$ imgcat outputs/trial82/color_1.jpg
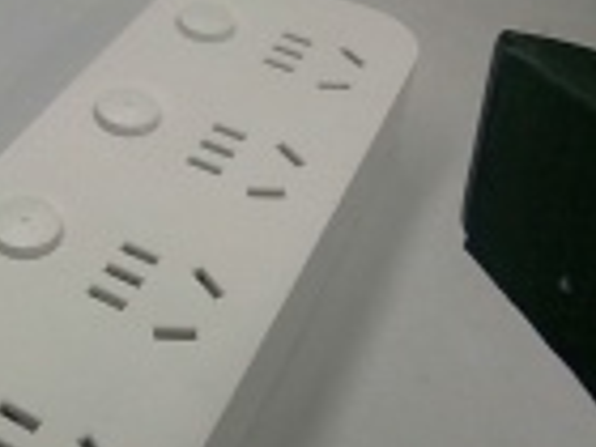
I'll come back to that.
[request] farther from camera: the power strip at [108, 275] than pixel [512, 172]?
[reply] Yes
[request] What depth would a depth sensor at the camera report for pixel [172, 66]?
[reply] 22.3 cm
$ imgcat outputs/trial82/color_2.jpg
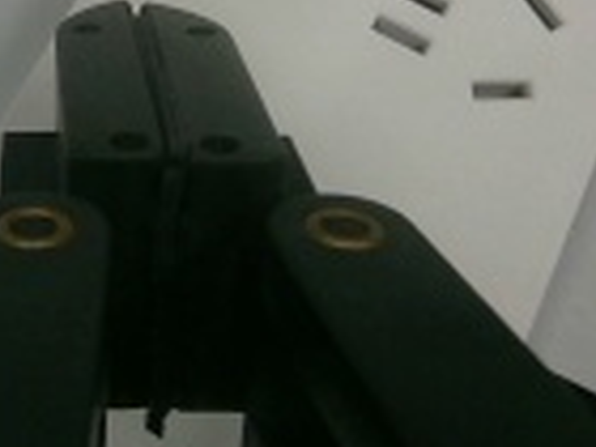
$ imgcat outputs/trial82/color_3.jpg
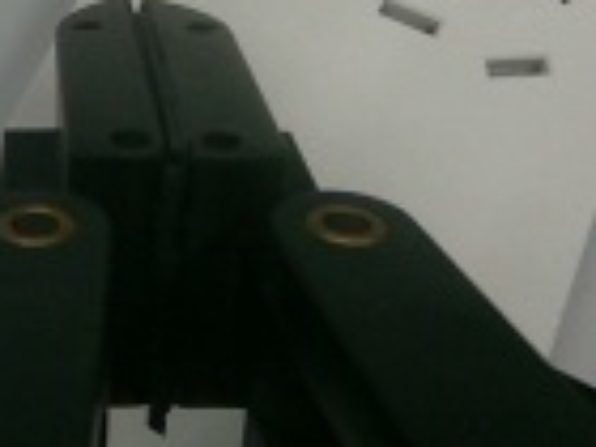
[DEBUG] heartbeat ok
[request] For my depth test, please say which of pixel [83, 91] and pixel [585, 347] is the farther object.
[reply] Pixel [585, 347]
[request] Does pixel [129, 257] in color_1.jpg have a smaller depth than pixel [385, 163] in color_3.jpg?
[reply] No
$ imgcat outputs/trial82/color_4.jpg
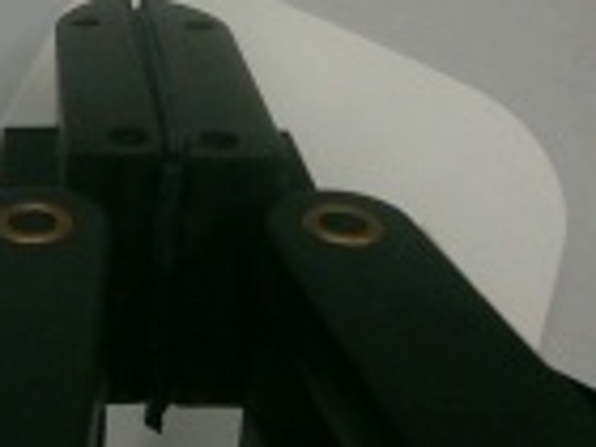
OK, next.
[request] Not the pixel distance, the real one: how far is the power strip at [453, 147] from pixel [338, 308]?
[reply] 5.8 cm
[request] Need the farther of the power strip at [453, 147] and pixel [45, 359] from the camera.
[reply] The power strip at [453, 147]
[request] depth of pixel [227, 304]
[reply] 8.5 cm
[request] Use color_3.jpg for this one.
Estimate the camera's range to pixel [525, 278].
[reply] 11.9 cm
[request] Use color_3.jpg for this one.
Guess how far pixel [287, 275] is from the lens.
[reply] 7.5 cm
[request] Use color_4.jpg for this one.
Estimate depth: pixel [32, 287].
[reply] 6.7 cm
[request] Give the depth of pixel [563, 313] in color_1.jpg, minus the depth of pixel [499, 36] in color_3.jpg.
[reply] -2.5 cm
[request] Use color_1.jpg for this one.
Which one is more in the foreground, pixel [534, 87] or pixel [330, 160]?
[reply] Pixel [534, 87]
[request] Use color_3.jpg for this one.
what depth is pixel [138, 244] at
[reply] 8.3 cm
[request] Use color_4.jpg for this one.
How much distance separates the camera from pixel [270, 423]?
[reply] 8.4 cm
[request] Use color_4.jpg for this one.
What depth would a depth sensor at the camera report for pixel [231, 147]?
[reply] 8.4 cm
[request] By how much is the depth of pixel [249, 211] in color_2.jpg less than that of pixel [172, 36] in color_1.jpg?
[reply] 14.8 cm
